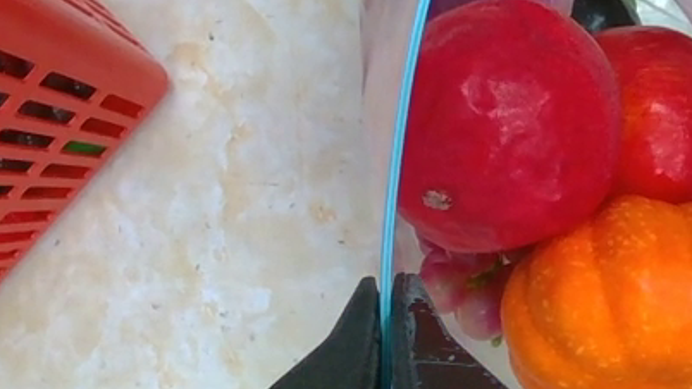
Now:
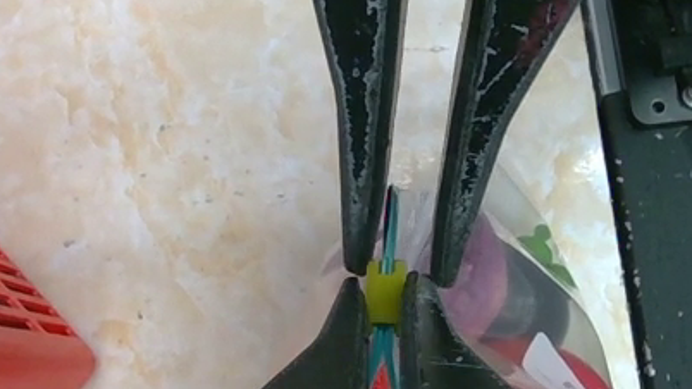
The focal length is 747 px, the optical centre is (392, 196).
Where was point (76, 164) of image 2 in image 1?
out of view
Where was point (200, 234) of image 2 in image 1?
out of view
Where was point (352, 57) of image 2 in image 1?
moved
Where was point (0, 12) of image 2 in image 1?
out of view
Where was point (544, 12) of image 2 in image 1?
moved
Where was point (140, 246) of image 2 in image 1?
out of view
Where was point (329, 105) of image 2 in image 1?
out of view
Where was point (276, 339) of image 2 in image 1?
[350, 56]
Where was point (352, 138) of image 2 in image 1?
moved
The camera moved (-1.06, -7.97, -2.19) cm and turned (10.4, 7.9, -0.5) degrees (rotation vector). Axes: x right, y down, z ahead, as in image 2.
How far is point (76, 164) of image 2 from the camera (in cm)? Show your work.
In image 1: out of view, so can't triangulate
Depth by eye ≈ 42.8 cm
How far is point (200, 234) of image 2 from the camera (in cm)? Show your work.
In image 1: out of view, so can't triangulate
Depth by eye ≈ 41.4 cm
